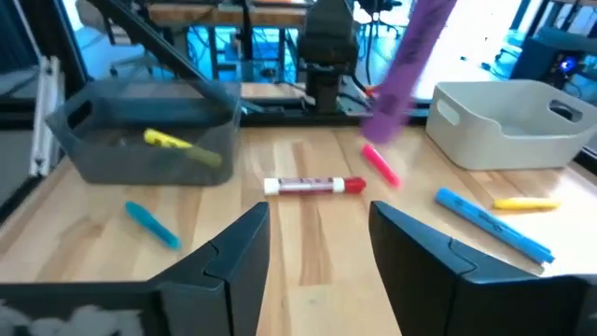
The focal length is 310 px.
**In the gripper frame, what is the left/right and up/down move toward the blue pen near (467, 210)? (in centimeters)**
17.8 to the right, 10.8 down

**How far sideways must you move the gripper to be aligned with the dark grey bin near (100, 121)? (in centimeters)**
27.7 to the left

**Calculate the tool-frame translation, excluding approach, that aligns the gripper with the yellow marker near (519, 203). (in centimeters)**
25.0 to the right, 11.1 down

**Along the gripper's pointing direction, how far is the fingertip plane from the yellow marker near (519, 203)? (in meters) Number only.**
0.220

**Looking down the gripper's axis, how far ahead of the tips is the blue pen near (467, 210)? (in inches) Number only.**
7.8

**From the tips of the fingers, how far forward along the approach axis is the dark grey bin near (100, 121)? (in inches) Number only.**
12.1

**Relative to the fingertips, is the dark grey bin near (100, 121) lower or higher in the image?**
higher

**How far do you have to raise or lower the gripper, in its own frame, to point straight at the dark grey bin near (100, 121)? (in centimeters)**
3.3 down

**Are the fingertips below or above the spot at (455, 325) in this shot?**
above

